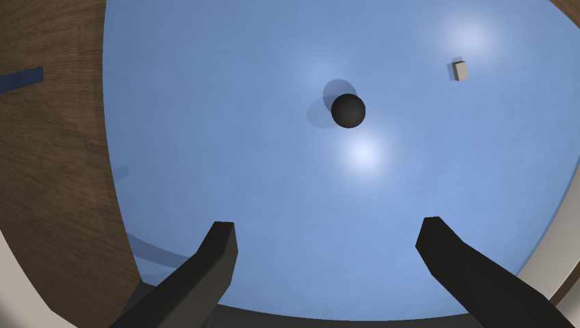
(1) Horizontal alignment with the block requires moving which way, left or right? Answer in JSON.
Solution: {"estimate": "right"}
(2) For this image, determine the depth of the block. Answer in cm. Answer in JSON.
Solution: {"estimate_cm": 36.0}
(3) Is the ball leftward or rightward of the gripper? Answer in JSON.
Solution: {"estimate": "right"}
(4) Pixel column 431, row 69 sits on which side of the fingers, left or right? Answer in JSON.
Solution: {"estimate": "right"}
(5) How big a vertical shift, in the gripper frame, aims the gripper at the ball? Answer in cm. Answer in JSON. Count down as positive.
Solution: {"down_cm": -0.3}
